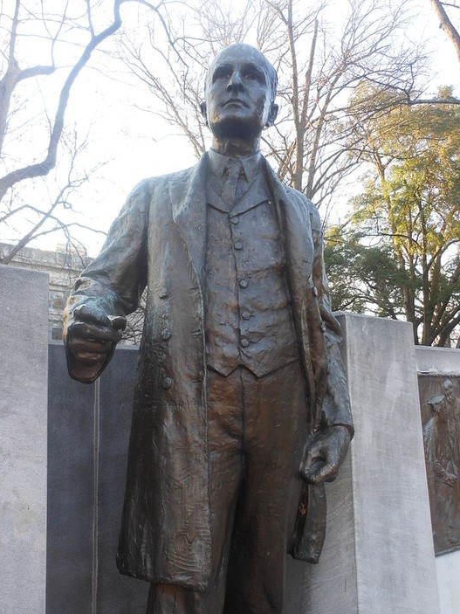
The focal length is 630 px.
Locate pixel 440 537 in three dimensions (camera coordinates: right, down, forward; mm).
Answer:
(1307, 1432, 3923)

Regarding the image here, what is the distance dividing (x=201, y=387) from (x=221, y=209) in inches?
27.7

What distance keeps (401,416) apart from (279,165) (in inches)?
417

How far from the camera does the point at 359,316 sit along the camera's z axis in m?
3.31

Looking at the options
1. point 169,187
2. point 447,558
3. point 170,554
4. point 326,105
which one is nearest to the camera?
point 170,554

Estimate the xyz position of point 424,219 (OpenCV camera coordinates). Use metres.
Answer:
(6.92, -3.10, 22.45)

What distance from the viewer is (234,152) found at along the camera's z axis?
256 centimetres

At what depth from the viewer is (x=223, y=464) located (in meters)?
2.19

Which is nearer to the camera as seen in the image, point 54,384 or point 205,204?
point 205,204

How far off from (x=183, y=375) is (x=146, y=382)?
162 millimetres

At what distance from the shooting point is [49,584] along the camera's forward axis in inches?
107

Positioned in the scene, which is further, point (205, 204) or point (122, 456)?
point (122, 456)

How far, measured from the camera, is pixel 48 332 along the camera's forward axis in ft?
7.14

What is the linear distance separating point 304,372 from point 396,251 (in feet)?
70.6

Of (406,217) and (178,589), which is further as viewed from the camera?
(406,217)

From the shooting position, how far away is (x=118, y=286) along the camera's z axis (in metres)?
2.33

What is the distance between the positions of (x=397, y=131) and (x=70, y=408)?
664 inches

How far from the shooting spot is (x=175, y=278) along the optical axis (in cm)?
222

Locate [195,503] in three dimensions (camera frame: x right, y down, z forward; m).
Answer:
(-0.11, 0.65, 2.07)

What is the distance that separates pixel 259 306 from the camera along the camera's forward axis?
7.48 feet

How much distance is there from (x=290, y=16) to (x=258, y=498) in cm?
1288

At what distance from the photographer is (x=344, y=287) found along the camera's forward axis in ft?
70.1

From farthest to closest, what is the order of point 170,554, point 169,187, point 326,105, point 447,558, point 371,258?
point 371,258
point 326,105
point 447,558
point 169,187
point 170,554
